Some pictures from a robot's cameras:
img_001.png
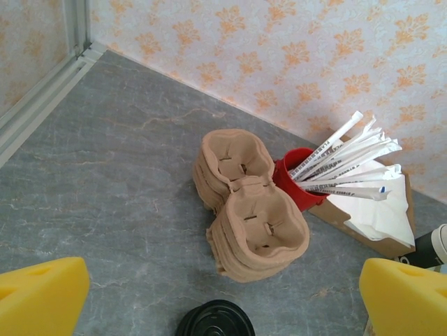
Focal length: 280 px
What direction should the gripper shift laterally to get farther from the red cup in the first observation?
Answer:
Left
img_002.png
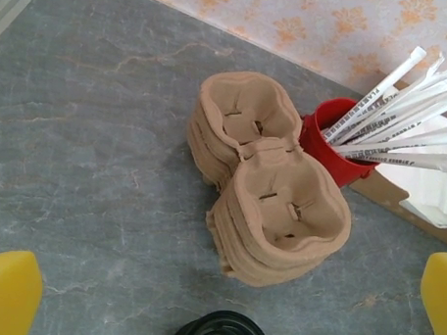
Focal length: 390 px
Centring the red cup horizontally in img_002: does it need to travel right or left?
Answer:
Left
